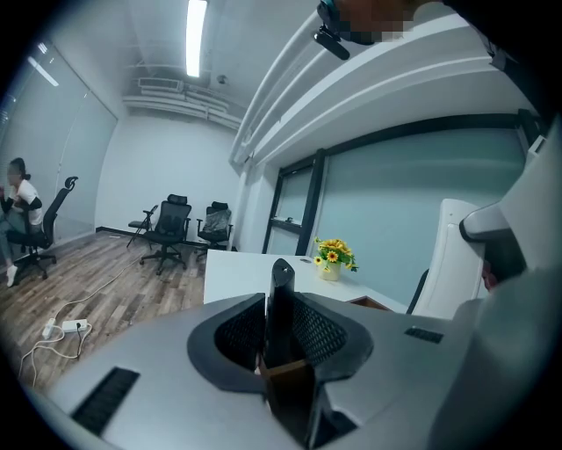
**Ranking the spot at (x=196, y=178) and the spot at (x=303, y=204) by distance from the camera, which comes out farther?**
spot at (x=196, y=178)

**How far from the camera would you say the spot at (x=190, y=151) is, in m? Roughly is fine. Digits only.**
2.2

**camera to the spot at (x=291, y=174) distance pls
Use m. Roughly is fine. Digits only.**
1.9

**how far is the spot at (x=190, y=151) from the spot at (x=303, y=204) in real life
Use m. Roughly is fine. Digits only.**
2.6

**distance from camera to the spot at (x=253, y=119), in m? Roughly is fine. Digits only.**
1.2

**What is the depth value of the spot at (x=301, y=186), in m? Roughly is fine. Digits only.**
1.7

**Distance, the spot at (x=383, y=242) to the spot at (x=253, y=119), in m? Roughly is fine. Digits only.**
1.7

